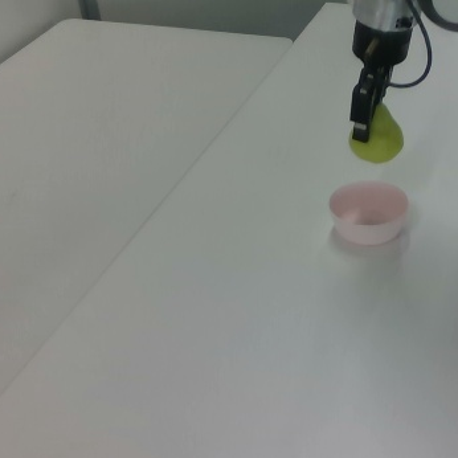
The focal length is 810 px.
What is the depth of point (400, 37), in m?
1.019
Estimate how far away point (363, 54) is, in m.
1.042
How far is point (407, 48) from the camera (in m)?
1.045
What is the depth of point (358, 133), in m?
1.113
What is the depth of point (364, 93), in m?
1.041
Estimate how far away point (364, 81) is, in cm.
105.4
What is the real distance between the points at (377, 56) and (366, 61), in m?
0.019
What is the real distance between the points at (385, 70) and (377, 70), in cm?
4.8
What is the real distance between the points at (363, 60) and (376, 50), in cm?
2.4
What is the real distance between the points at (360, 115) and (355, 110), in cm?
2.1
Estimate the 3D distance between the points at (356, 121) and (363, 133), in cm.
3.4
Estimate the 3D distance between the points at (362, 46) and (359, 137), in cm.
13.5
